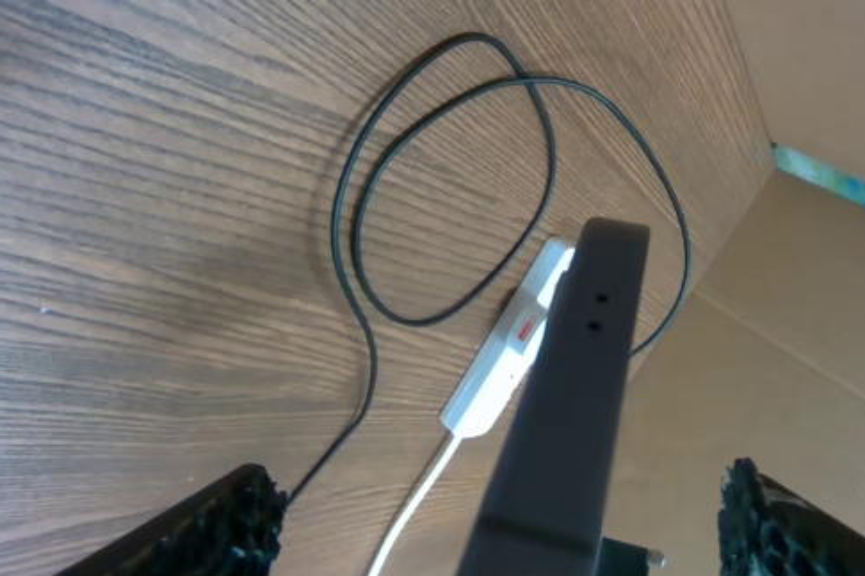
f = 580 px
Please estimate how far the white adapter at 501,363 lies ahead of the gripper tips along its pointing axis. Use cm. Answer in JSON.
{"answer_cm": 37.2}

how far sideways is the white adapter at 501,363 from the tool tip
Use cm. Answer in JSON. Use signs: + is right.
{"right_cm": -0.8}

